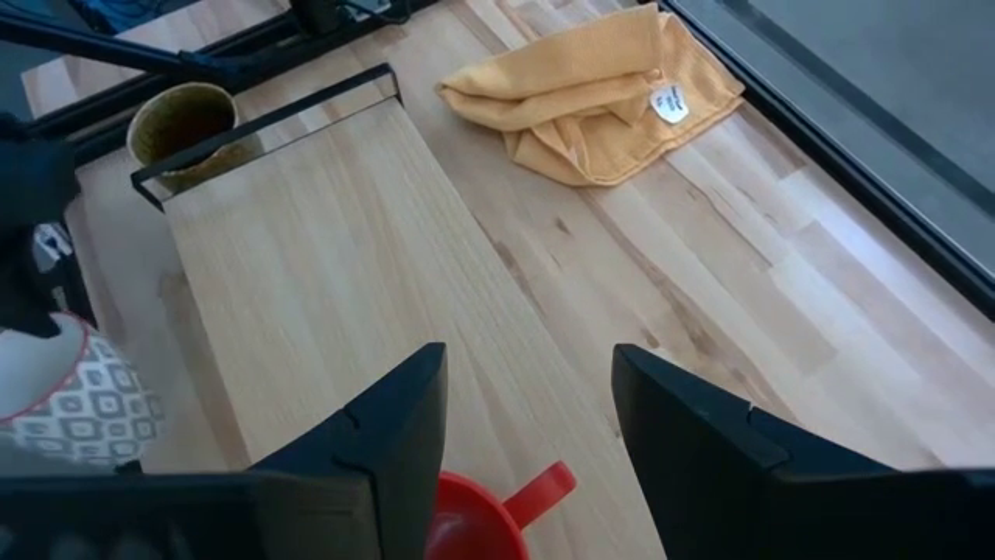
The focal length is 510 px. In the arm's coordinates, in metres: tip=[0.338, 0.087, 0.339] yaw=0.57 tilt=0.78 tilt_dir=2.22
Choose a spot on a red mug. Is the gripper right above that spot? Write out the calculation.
Red mug: at (484, 521)
Where the gripper would land: (539, 452)
Offset right in the picture ≈ -0.025 m
Offset up in the picture ≈ -0.035 m
Picture right, in the arm's axes = (cos(yaw), sin(yaw)) = (cos(0.57), sin(0.57)) = (0.842, 0.540)
Picture up, in the arm's axes = (-sin(yaw), cos(yaw)) = (-0.540, 0.842)
Move = offset right × picture right + offset up × picture up = -0.025 × (0.842, 0.540) + (-0.035) × (-0.540, 0.842) = (-0.002, -0.043) m
Goal = tip + move = (0.338, 0.087) + (-0.002, -0.043) = (0.336, 0.044) m
Distance to move = √((-0.002)² + (-0.043)²) = 0.043 m
Lined up (within 0.02 m)? 0.043 ≥ 0.02, so no
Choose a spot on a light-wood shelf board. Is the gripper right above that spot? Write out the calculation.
Light-wood shelf board: at (358, 311)
Where the gripper would land: (539, 452)
Offset right in the picture ≈ -0.119 m
Offset up in the picture ≈ 0.089 m
Picture right, in the arm's axes = (cos(yaw), sin(yaw)) = (cos(0.57), sin(0.57)) = (0.842, 0.540)
Picture up, in the arm's axes = (-sin(yaw), cos(yaw)) = (-0.540, 0.842)
Move = offset right × picture right + offset up × picture up = -0.119 × (0.842, 0.540) + 0.089 × (-0.540, 0.842) = (-0.148, 0.011) m
Goal = tip + move = (0.338, 0.087) + (-0.148, 0.011) = (0.190, 0.098) m
Distance to move = √((-0.148)² + 0.011²) = 0.148 m
Lined up (within 0.02 m)? 0.148 ≥ 0.02, so no
